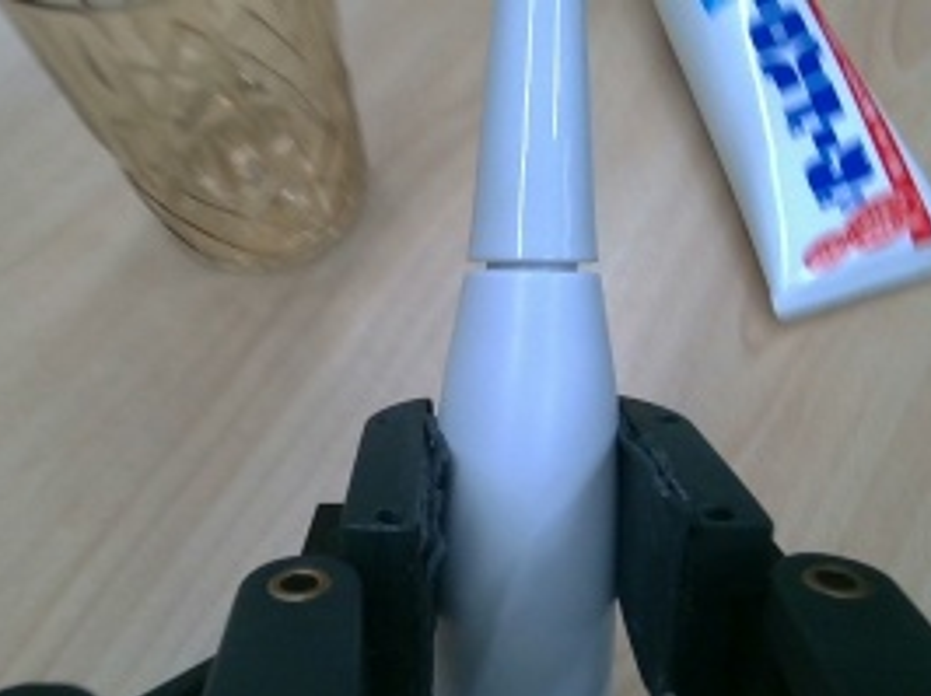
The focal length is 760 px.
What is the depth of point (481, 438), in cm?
9.2
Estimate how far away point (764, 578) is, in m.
0.075
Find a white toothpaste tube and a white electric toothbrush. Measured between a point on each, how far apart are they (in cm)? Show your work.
White toothpaste tube: pixel (855, 236), depth ~ 21.3 cm
White electric toothbrush: pixel (530, 379), depth ~ 9.1 cm
Difference in the image plane ~ 11.6 cm
Depth difference = 21.3 - 9.1 = 12.2 cm
Total distance = sqrt(difference in the image plane**2 + depth difference**2) = sqrt(11.6**2 + 12.2**2) = 16.8 cm
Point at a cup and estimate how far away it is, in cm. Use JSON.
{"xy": [201, 82], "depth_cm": 17.8}
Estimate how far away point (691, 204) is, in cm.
24.2
